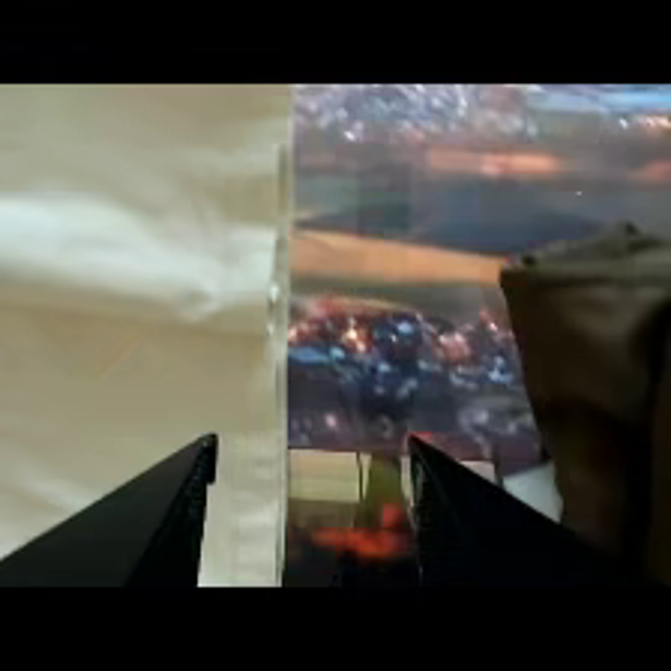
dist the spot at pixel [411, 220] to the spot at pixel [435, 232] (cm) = 1.3
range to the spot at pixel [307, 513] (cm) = 36.6
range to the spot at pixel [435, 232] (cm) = 32.5
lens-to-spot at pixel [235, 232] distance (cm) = 33.2
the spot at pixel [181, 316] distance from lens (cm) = 34.0
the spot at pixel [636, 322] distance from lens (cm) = 32.2
